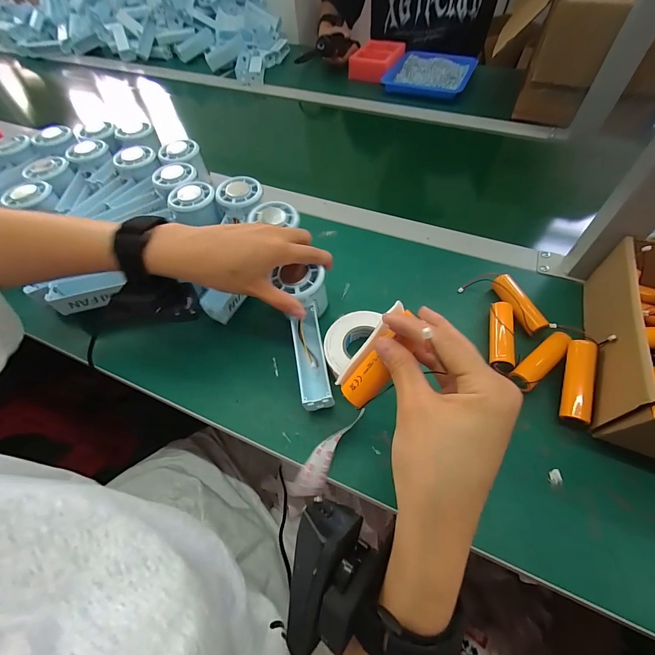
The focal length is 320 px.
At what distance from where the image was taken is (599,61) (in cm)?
45.4

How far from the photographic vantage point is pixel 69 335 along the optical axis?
38.5cm

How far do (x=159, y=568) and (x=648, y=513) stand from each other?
0.345 meters

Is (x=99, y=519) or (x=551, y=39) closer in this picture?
(x=99, y=519)

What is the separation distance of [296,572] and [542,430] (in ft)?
0.753

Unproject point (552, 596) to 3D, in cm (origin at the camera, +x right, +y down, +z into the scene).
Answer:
(43.5, 51.6, 62.6)

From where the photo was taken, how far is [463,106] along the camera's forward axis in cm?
60.5

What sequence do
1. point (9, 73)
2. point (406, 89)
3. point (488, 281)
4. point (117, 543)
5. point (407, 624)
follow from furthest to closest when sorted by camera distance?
point (9, 73)
point (406, 89)
point (488, 281)
point (117, 543)
point (407, 624)

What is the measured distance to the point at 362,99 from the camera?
0.654 meters

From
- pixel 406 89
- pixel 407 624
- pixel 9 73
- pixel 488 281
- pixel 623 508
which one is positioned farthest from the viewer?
pixel 9 73

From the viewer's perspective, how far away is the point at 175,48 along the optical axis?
78.9 centimetres

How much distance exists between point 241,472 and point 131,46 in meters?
1.078

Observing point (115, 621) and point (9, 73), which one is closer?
point (115, 621)

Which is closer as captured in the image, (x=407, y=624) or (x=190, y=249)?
(x=407, y=624)

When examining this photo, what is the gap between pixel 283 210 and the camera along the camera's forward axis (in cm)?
36.9

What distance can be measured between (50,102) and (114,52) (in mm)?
1036

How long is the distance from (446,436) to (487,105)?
2.406 feet

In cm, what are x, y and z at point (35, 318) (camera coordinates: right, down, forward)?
(-32.2, -1.2, 37.0)

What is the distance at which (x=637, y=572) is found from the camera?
0.224 m

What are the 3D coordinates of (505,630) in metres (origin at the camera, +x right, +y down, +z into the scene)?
(0.324, 0.545, 0.594)

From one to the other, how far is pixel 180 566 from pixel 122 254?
214mm

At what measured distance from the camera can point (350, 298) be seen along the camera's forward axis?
0.439 meters

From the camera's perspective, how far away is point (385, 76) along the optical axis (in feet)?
2.162
